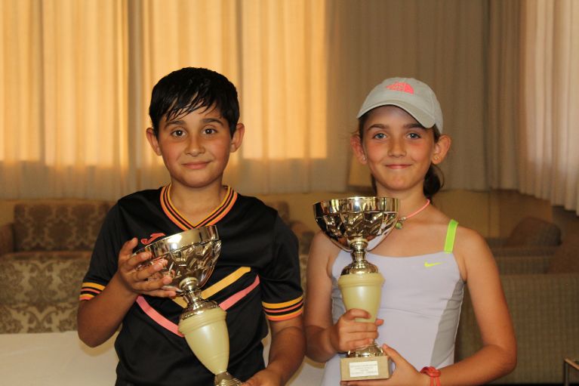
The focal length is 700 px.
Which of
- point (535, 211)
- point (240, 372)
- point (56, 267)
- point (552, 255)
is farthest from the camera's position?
point (535, 211)

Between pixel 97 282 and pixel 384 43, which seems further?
pixel 384 43

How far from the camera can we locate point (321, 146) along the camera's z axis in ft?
20.9

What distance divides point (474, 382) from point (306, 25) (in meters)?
5.24

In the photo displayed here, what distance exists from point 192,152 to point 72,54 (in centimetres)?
528

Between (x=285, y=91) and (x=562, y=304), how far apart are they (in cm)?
377

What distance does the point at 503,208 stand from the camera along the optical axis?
20.8 ft

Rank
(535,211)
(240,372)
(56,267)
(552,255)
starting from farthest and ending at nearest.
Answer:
1. (535,211)
2. (552,255)
3. (56,267)
4. (240,372)

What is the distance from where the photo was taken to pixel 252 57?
20.8 feet

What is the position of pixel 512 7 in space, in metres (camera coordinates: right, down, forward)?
(1.77, -1.47, 5.58)

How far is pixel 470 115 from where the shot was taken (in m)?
6.33

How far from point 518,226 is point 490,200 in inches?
77.1

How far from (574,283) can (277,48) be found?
3.95 m

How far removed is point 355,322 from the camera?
1349 mm

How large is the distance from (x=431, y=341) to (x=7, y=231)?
5.26m

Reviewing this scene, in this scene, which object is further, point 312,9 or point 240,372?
point 312,9

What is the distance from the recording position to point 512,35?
5.52 meters

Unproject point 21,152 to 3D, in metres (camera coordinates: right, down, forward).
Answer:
(-2.38, -0.35, 6.22)

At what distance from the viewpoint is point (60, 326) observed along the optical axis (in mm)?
2221

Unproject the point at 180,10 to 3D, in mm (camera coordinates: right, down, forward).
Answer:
(-979, -1628, 6281)

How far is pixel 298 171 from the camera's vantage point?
637 cm

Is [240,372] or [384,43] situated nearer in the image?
[240,372]

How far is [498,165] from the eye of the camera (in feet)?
20.1
